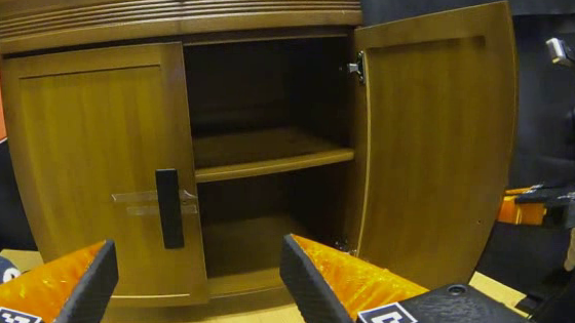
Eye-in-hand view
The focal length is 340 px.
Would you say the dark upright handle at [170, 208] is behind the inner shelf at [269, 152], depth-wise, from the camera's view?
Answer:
no
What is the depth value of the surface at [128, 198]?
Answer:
About 43.0 cm.
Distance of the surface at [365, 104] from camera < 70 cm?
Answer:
yes
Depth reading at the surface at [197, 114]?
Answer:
The camera is 71.7 cm from the surface at [197, 114].
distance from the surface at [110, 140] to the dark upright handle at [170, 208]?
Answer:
Approximately 13.5 cm.
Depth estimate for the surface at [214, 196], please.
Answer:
Looks like 82.4 cm.
